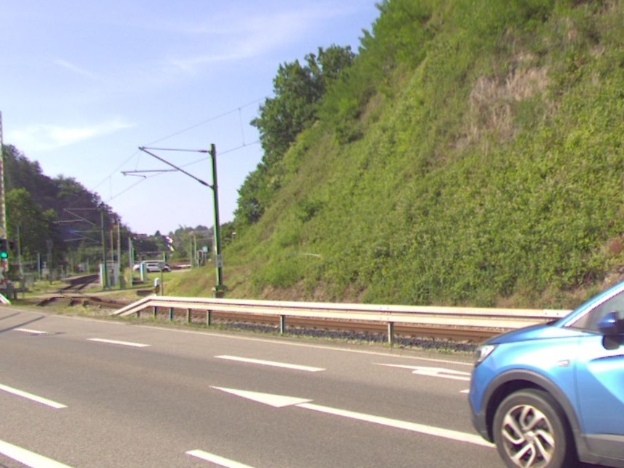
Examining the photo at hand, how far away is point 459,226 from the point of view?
22.8 meters

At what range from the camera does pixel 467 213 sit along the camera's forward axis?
22.7 m

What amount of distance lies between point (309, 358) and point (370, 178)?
2418 cm

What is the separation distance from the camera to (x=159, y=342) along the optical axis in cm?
1880

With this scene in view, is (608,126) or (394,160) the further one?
(394,160)

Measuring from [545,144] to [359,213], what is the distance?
1280 cm

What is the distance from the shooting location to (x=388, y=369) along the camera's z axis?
11.2 meters

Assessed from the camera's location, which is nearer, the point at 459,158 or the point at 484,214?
the point at 484,214

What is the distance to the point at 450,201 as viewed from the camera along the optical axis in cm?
2472

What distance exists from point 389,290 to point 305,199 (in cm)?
2190

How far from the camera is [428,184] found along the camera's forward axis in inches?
1060

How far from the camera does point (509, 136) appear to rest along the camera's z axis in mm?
25910

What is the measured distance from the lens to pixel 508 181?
22939 mm

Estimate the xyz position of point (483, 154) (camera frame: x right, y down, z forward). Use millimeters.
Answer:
(6298, -2842, 26052)

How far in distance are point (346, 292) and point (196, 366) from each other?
566 inches

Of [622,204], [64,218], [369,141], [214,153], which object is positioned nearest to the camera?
[622,204]

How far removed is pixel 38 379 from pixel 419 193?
17391 millimetres

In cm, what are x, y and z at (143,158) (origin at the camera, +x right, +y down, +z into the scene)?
(-761, -338, 3525)

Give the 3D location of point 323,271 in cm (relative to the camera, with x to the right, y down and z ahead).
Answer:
(53, 143, 2858)

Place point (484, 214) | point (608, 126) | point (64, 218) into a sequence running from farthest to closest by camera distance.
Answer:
point (64, 218)
point (484, 214)
point (608, 126)

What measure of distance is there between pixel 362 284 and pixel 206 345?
9614mm

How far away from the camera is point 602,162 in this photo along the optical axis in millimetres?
19213

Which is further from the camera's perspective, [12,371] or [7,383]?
[12,371]
